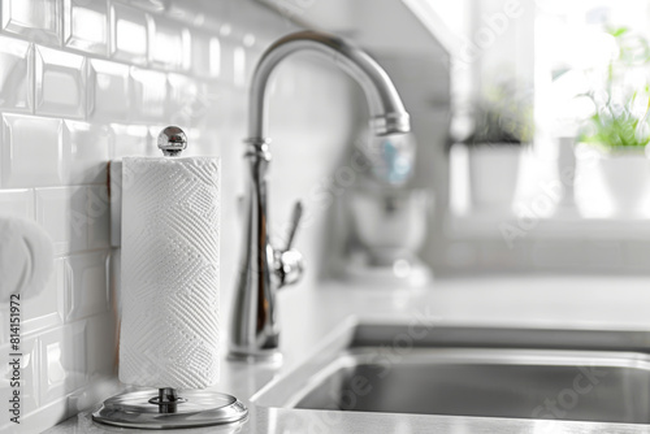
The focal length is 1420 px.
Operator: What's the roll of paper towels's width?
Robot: about 10 cm
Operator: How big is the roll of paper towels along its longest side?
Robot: about 25 cm
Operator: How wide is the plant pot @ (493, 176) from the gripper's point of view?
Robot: about 14 cm
